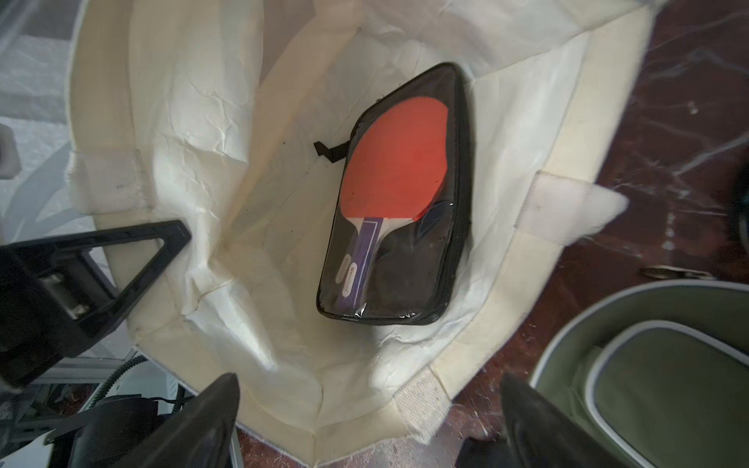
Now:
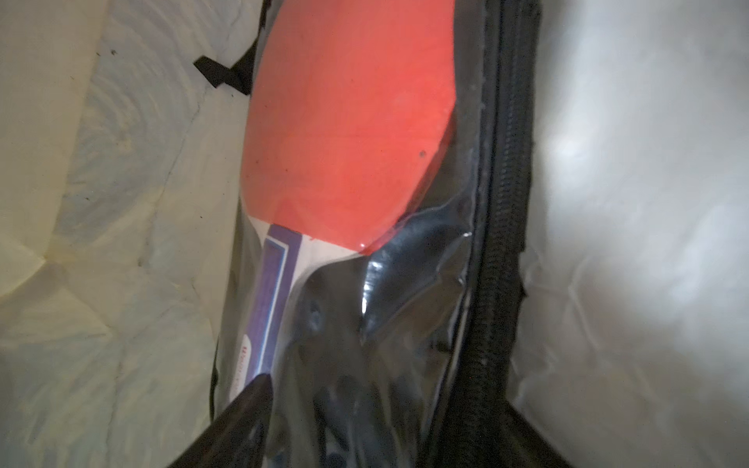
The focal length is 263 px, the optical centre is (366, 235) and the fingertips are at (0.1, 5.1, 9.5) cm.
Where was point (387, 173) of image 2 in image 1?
[422, 190]
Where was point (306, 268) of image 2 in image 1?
[387, 229]
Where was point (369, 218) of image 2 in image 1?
[416, 206]
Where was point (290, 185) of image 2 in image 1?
[375, 200]
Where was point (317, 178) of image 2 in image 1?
[389, 195]
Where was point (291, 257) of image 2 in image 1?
[378, 226]
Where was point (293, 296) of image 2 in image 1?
[379, 240]
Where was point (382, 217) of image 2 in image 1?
[422, 205]
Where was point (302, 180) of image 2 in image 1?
[382, 197]
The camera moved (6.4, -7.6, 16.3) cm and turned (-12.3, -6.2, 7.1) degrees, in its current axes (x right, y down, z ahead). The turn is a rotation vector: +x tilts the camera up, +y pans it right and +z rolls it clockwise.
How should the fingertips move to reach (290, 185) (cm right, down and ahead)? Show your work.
Same point in image 1: (375, 200)
Lens distortion: small
Without the rotation = (375, 200) rotated by (12.3, 6.2, -7.1) degrees = (397, 137)
Disparity in x = 397 - 290 = 107 px
Pixels from centre = 397 - 366 = 31 px
Depth = (focal length * move right - pixels from centre * move ahead) / disparity = (263 * 6.4 - 31 * 16.3) / 107 = (1683.2 - 505.3) / 107 = 1177.9 / 107 = 11.0 cm
Right of the camera ≈ -3.2 cm
Down from the camera ≈ -1.9 cm
From the fingertips = (right, down, depth) - fingertips = (-3.2, -1.9, 11.0) - (0.1, 5.1, 9.5) = (-3.3, -7.0, 1.5) cm
Would the fingertips close on that exact spot? no
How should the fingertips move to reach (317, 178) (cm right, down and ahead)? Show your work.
Same point in image 1: (389, 195)
Lens distortion: small
Without the rotation = (389, 195) rotated by (12.3, 6.2, -7.1) degrees = (411, 129)
Disparity in x = 411 - 317 = 94 px
Pixels from centre = 411 - 366 = 45 px
Depth = (focal length * move right - pixels from centre * move ahead) / disparity = (263 * 6.4 - 45 * 16.3) / 94 = (1683.2 - 733.5) / 94 = 949.7 / 94 = 10.1 cm
Right of the camera ≈ -1.9 cm
Down from the camera ≈ -2.0 cm
From the fingertips = (right, down, depth) - fingertips = (-1.9, -2.0, 10.1) - (0.1, 5.1, 9.5) = (-2.0, -7.1, 0.6) cm
Would the fingertips close on that exact spot? no
